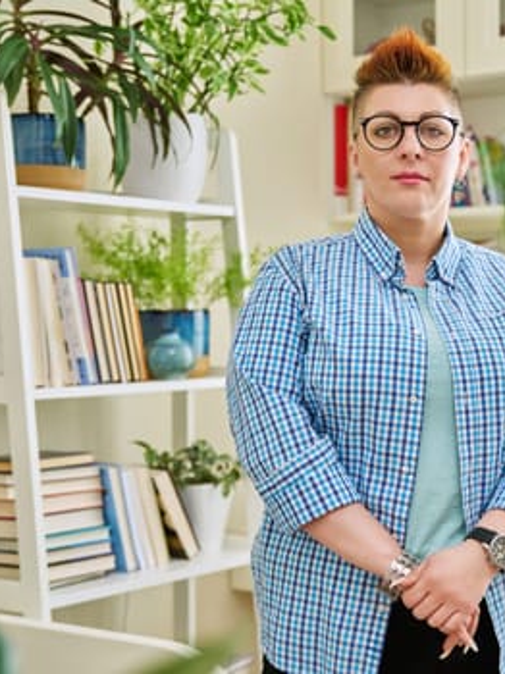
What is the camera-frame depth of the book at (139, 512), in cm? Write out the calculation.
Edges: (133, 466), (151, 568)
Physical size parallel to the image plane ≈ 19.2 cm
Apparent size = √((151 - 133)² + (568 - 466)²) = 104 px
Focal length ≈ 1230 px
Depth = focal length · physical size / apparent size = 1230 · 19.2 / 104 = 227.1 cm
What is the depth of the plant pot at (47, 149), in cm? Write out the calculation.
Edges: (48, 113), (48, 188)
Physical size parallel to the image plane ≈ 13.1 cm
Apparent size = 188 - 113 = 75 px
Depth = focal length · physical size / apparent size = 1230 · 13.1 / 75 = 214.8 cm
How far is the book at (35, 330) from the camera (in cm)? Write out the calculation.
Edges: (30, 259), (42, 386)
Physical size parallel to the image plane ≈ 21.9 cm
Apparent size = √((42 - 30)² + (386 - 259)²) = 128 px
Depth = focal length · physical size / apparent size = 1230 · 21.9 / 128 = 210.4 cm
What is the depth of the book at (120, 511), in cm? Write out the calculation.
Edges: (107, 463), (127, 572)
Physical size parallel to the image plane ≈ 20.2 cm
Apparent size = √((127 - 107)² + (572 - 463)²) = 111 px
Depth = focal length · physical size / apparent size = 1230 · 20.2 / 111 = 223.8 cm
